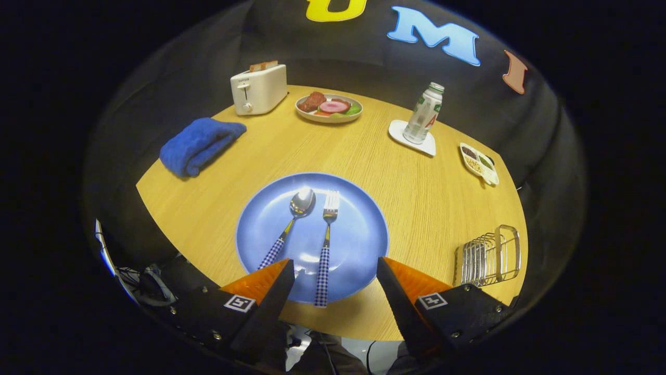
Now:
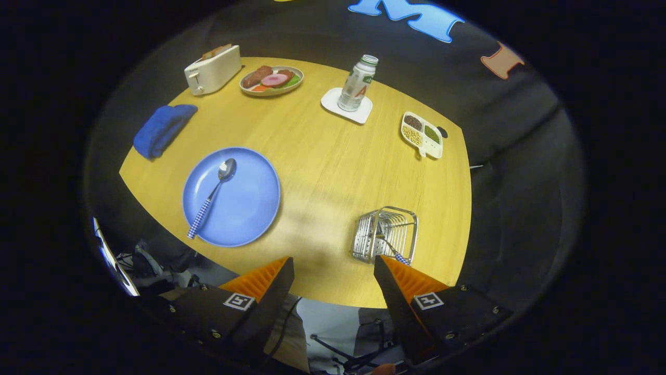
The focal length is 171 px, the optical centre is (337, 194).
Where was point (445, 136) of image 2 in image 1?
[493, 163]
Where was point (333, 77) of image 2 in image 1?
[386, 110]
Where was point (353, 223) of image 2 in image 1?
[452, 255]
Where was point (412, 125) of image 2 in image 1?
[470, 155]
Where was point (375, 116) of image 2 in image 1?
[439, 148]
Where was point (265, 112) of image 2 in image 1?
[333, 139]
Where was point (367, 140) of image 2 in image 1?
[442, 172]
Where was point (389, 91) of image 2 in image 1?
[437, 124]
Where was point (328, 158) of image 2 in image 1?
[416, 190]
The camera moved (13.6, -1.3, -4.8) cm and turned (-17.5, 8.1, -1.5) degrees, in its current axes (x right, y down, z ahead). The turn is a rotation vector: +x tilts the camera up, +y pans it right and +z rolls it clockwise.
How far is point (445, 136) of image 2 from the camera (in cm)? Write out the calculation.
In image 1: (493, 163)
Lens distortion: too large to triangulate
Depth ~ 50.6 cm
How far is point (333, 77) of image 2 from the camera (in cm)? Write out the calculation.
In image 1: (386, 110)
Lens distortion: too large to triangulate
Depth ~ 47.8 cm
